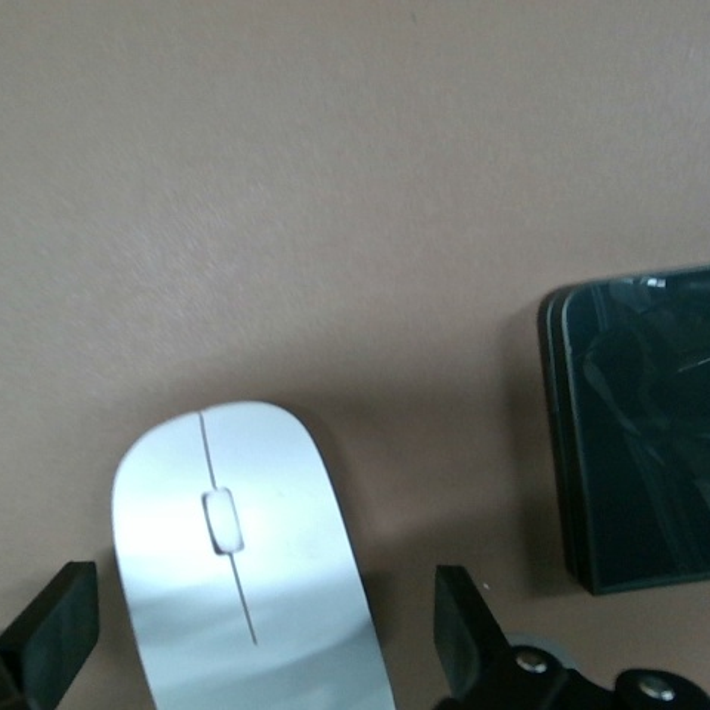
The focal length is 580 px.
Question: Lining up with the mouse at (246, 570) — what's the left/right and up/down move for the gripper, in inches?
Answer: 0.1 in left, then 0.6 in up

